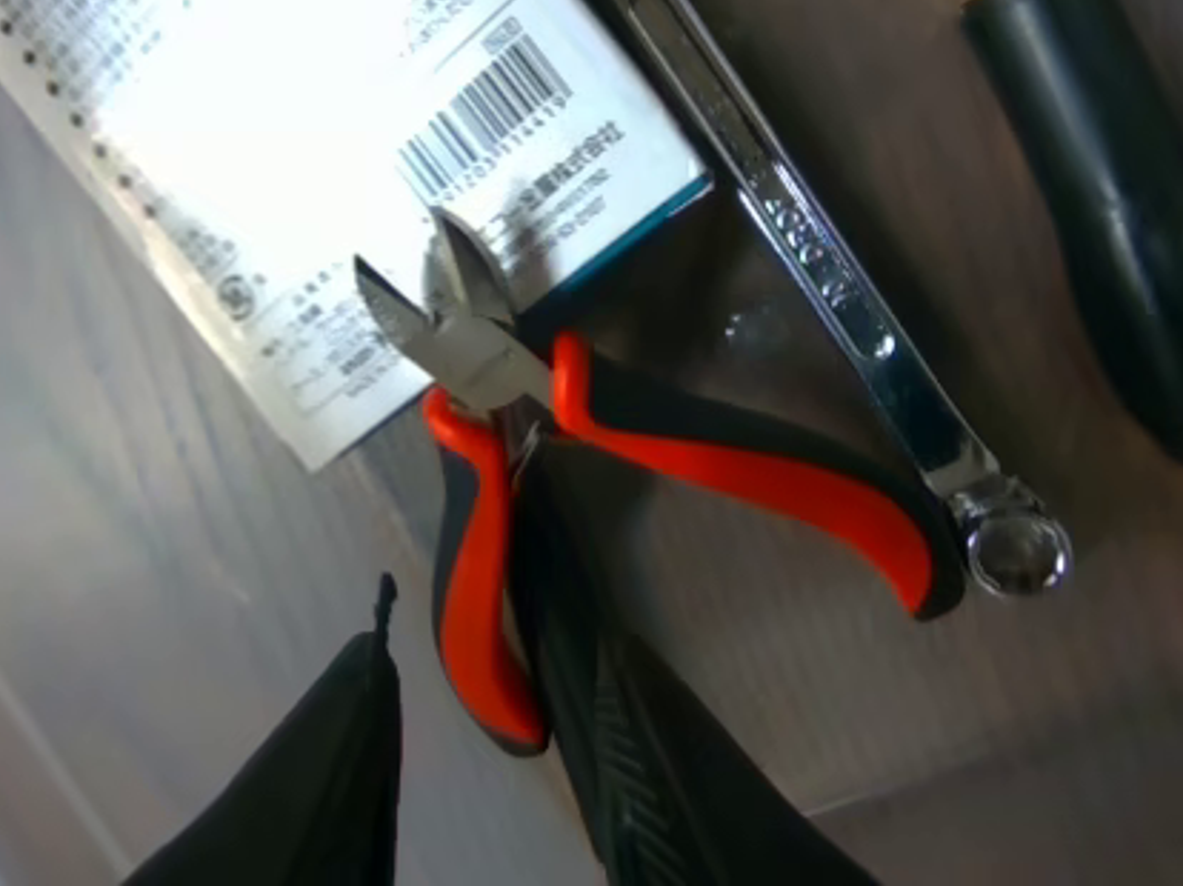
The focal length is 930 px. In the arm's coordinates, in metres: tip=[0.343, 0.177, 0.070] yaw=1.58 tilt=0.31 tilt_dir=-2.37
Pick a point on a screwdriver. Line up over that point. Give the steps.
Screwdriver: pixel (1172, 281)
Spot straight below the gripper: (592, 464)
Error right in the picture ≈ 0.082 m
Error up in the picture ≈ 0.039 m
Picture right, in the arm's axes = (cos(yaw), sin(yaw)) = (cos(1.58), sin(1.58)) = (-0.009, 1.000)
Picture up, in the arm's axes = (-sin(yaw), cos(yaw)) = (-1.000, -0.009)
Move = error right * picture right + error up * picture up = 0.082 * (-0.009, 1.000) + 0.039 * (-1.000, -0.009) = (-0.040, 0.082) m
Goal = tip + move = (0.343, 0.177) + (-0.040, 0.082) = (0.303, 0.259) m
Length of the move = sqrt((-0.040)^2 + 0.082^2) = 0.091 m
Lined up before moving (within 0.02 m)? 0.091 >= 0.02, so no
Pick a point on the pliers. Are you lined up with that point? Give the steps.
Pliers: pixel (512, 398)
Spot straight below the gripper: (592, 464)
Error right in the picture ≈ -0.008 m
Error up in the picture ≈ 0.022 m
Picture right, in the arm's axes = (cos(yaw), sin(yaw)) = (cos(1.58), sin(1.58)) = (-0.009, 1.000)
Picture up, in the arm's axes = (-sin(yaw), cos(yaw)) = (-1.000, -0.009)
Move = error right * picture right + error up * picture up = -0.008 * (-0.009, 1.000) + 0.022 * (-1.000, -0.009) = (-0.022, -0.008) m
Goal = tip + move = (0.343, 0.177) + (-0.022, -0.008) = (0.321, 0.169) m
Length of the move = sqrt((-0.022)^2 + (-0.008)^2) = 0.023 m
Lined up (within 0.02 m)? 0.023 >= 0.02, so no
